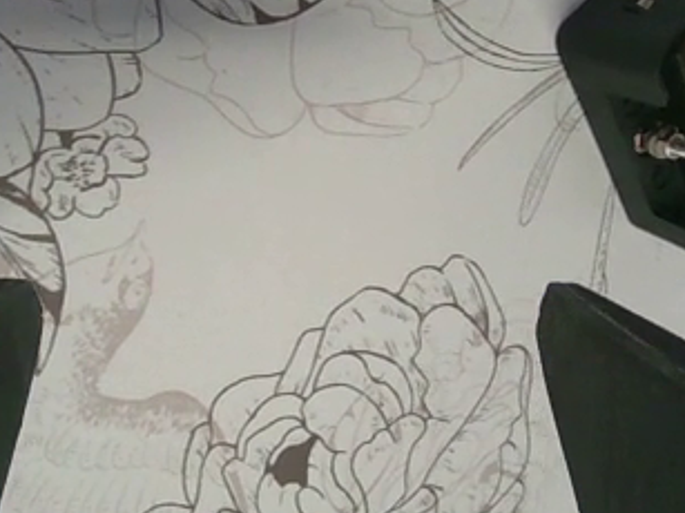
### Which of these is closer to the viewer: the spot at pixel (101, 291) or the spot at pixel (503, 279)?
It's the spot at pixel (101, 291).

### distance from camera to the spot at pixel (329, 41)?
Approximately 19.2 centimeters.

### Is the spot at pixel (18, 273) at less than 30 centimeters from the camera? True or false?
true

